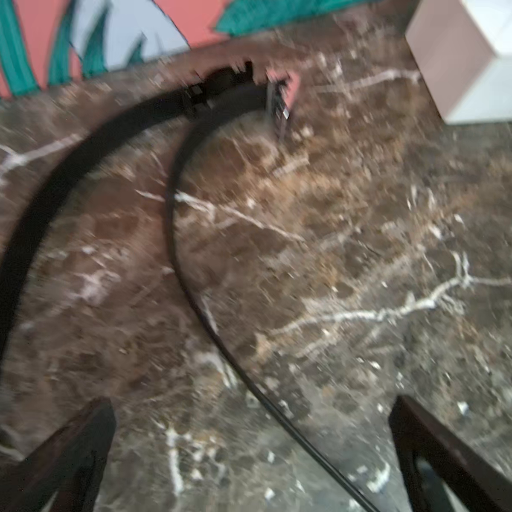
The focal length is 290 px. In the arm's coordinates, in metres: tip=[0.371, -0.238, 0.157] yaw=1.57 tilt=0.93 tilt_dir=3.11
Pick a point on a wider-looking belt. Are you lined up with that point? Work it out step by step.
Wider-looking belt: at (23, 248)
Spot straight below the gripper: (243, 406)
Gap right in the image ≈ -0.190 m
Gap up in the image ≈ 0.113 m
Image right, in the arm's axes = (cos(yaw), sin(yaw)) = (cos(1.57), sin(1.57)) = (0.001, 1.000)
Image up, in the arm's axes = (-sin(yaw), cos(yaw)) = (-1.000, 0.001)
Move = gap right × image right + gap up × image up = -0.190 × (0.001, 1.000) + 0.113 × (-1.000, 0.001) = (-0.113, -0.190) m
New position = tip + move = (0.371, -0.238) + (-0.113, -0.190) = (0.258, -0.428) m
Distance to move = √((-0.113)² + (-0.190)²) = 0.221 m
Lined up (within 0.02 m)? 0.221 ≥ 0.02, so no
